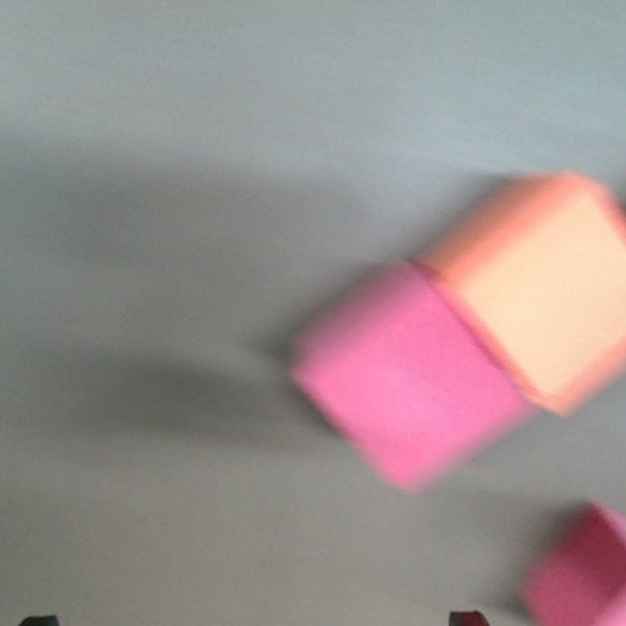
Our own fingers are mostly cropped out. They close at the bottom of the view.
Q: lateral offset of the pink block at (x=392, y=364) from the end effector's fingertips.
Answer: Right by 4.5 cm.
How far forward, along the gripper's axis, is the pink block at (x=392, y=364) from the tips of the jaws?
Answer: About 8.0 cm.
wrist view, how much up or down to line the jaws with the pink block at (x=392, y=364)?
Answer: Up by 5.8 cm.
